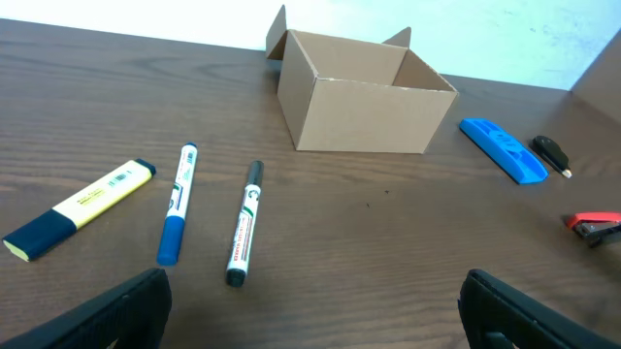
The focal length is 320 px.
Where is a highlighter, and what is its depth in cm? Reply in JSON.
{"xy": [54, 226], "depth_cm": 22.8}
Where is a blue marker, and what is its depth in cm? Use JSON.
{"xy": [179, 198], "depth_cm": 27.5}
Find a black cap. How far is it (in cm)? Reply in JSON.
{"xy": [236, 274], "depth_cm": 23.7}
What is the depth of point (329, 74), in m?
0.473
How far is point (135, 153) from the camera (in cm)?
32.1
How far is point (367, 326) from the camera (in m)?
0.245
